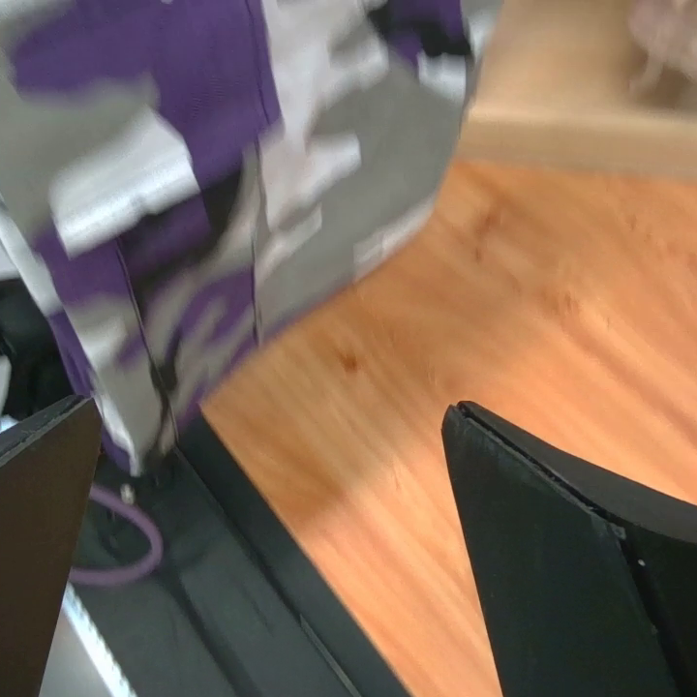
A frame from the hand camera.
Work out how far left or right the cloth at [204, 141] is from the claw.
0.9 inches left
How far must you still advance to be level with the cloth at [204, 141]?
4.4 inches
